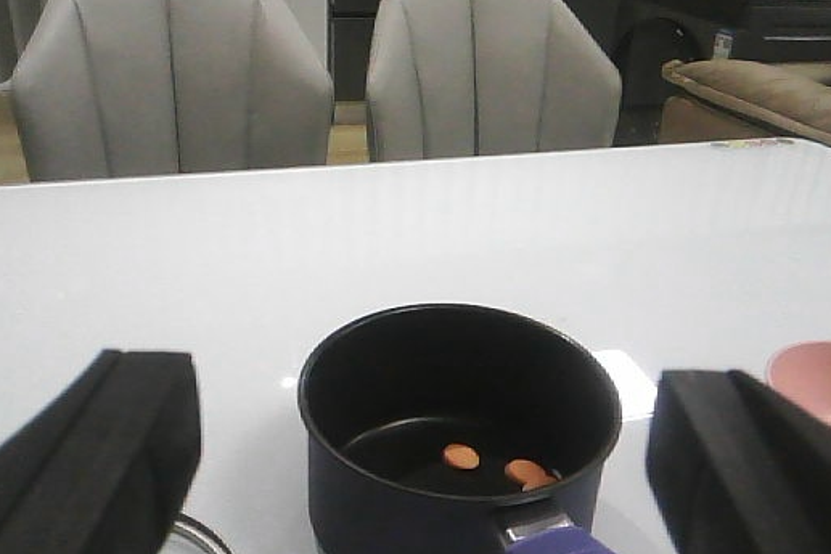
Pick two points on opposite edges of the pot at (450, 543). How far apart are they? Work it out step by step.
Actual span ≈ 14.9 cm
Edge pixels: (309, 498), (600, 471)
Span in pixels = √((600 − 309)² + (498 − 471)²) = 292 px
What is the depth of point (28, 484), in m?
0.08
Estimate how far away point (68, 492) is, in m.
0.08
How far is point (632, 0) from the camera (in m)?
2.24
